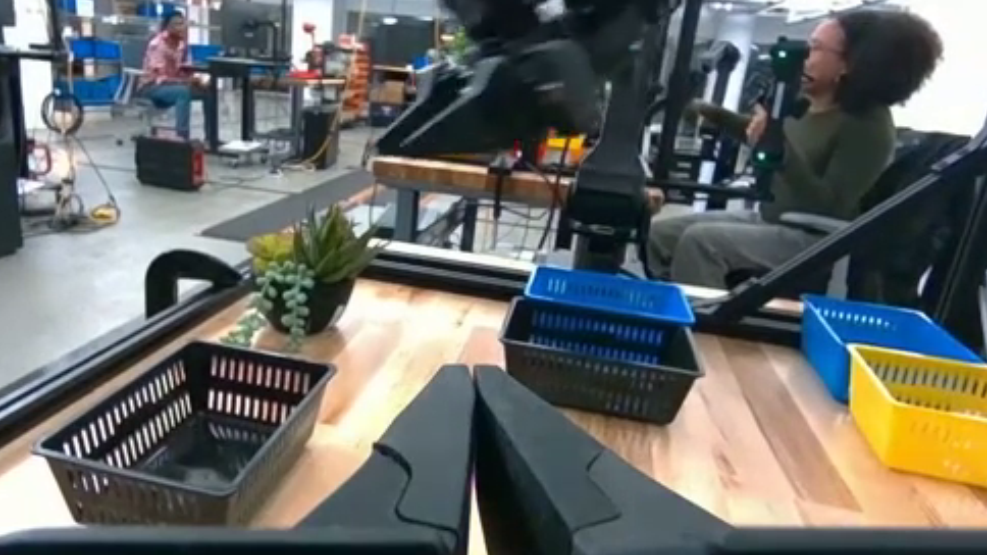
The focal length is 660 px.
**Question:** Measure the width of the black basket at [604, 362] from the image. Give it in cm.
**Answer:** 14 centimeters

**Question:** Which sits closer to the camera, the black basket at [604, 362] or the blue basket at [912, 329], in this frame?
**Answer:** the black basket

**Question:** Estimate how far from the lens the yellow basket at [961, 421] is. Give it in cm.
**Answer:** 45 centimeters

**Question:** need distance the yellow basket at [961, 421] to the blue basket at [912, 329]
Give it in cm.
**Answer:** 22 centimeters

